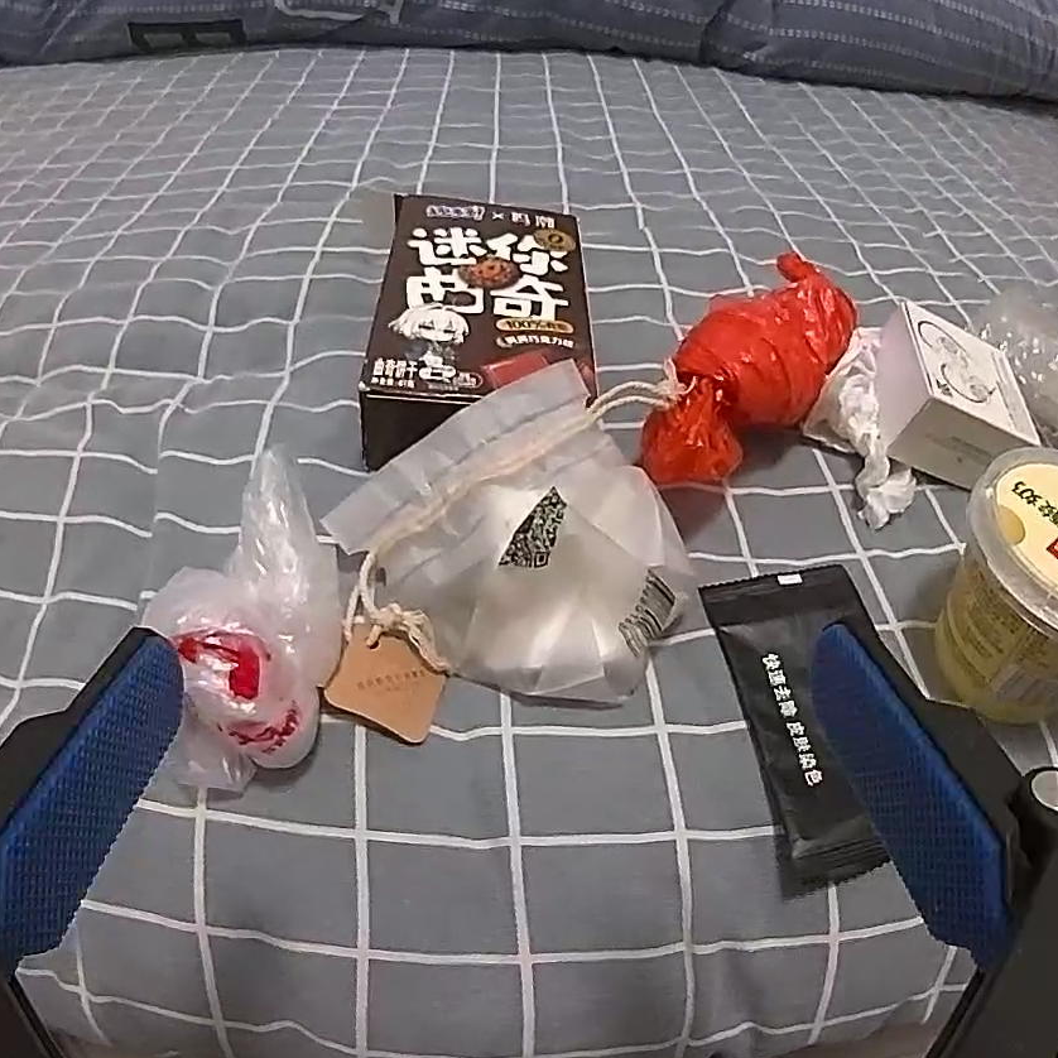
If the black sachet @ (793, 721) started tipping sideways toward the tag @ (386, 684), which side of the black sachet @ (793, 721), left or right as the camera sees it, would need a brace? left
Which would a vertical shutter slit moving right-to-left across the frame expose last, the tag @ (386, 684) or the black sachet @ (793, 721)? the tag
